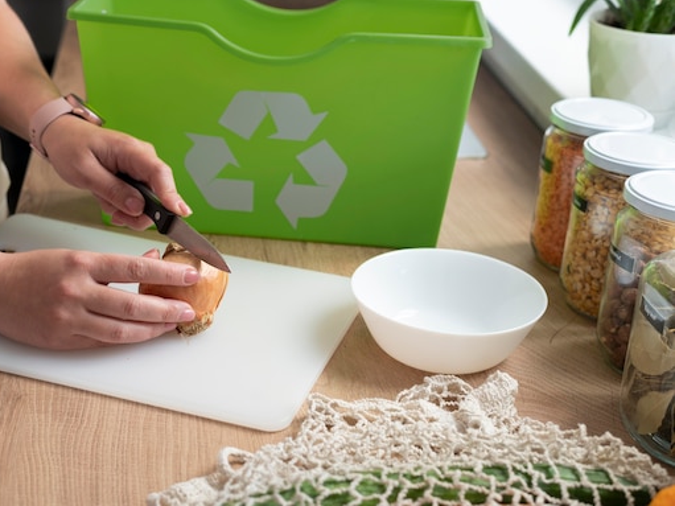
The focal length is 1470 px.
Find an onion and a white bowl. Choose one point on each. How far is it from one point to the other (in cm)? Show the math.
Onion: pixel (194, 292), depth ≈ 114.2 cm
White bowl: pixel (447, 308), depth ≈ 120.7 cm
Difference across the image ≈ 20.5 cm
Depth difference = 120.7 - 114.2 = 6.5 cm
Straight-line distance = √(difference across the image² + depth difference²) = √(20.5² + 6.5²) = 21.5 cm
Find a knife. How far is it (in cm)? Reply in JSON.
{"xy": [176, 226], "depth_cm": 117.6}
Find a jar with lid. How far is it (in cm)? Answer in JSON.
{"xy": [568, 161], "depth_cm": 123.0}
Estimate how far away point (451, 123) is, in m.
1.254
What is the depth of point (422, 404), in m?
1.080
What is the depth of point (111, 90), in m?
1.296
